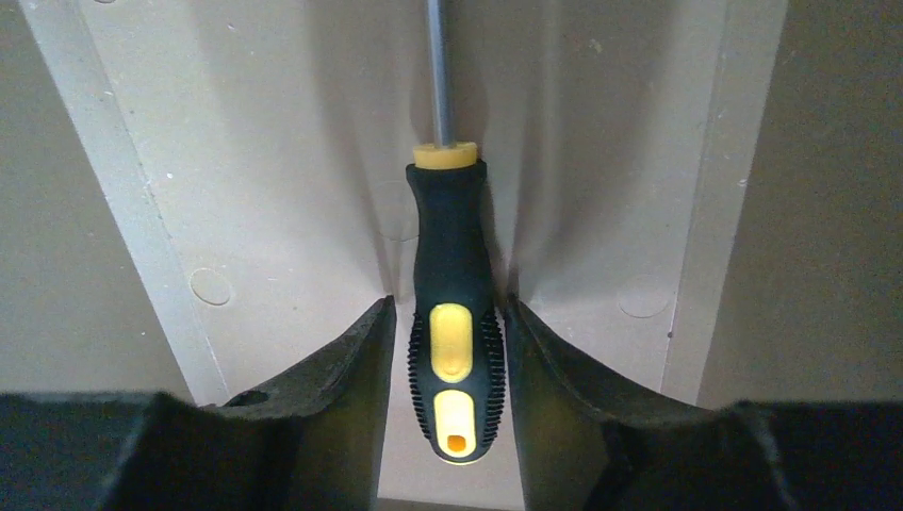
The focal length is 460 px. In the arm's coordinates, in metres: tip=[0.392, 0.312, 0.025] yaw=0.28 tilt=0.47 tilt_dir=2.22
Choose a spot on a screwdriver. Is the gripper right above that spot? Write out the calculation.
Screwdriver: at (456, 350)
Where the gripper would land: (450, 307)
Offset right in the image ≈ 0.005 m
Offset up in the image ≈ 0.001 m
Image right, in the arm's axes = (cos(yaw), sin(yaw)) = (cos(0.28), sin(0.28)) = (0.961, 0.276)
Image up, in the arm's axes = (-sin(yaw), cos(yaw)) = (-0.276, 0.961)
Move = offset right * image right + offset up * image up = 0.005 * (0.961, 0.276) + 0.001 * (-0.276, 0.961) = (0.005, 0.002) m
Goal = tip + move = (0.392, 0.312) + (0.005, 0.002) = (0.397, 0.314) m
Length of the move = sqrt(0.005^2 + 0.002^2) = 0.005 m
Lined up (within 0.02 m)? 0.005 < 0.02, so yes
